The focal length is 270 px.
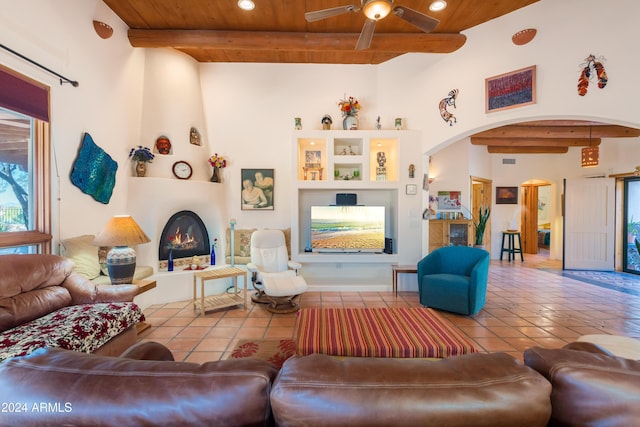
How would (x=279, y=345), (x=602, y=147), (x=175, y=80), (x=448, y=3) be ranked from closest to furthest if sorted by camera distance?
1. (x=279, y=345)
2. (x=448, y=3)
3. (x=175, y=80)
4. (x=602, y=147)

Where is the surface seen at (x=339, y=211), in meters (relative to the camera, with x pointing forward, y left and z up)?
(4.37, -0.31, 0.03)

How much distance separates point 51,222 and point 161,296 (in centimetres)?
154

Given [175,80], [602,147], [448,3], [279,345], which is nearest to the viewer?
[279,345]

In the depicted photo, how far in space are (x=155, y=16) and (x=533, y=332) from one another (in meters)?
5.77

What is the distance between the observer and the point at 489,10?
131 inches

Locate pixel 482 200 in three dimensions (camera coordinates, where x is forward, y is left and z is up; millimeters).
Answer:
(7141, -4241, 339)

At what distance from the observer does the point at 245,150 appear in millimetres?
4656

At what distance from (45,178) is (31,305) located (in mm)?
1290

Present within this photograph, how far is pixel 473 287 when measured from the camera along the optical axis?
3.25 metres

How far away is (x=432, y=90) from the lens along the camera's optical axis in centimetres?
411

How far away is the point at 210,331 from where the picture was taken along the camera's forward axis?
9.74 ft

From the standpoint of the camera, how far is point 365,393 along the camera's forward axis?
675 mm

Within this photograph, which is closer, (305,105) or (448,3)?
(448,3)

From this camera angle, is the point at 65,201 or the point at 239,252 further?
the point at 239,252

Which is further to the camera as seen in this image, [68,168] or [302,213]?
[302,213]

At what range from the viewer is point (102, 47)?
3244 mm

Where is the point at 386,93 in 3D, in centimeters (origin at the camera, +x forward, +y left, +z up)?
(454, -110, 199)

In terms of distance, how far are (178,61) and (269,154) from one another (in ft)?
6.22

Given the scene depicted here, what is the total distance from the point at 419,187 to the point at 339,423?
4.08m

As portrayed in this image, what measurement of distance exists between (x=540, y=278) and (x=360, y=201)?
3.75 meters

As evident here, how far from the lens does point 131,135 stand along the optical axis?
376 cm

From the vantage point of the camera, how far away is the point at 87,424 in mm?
664
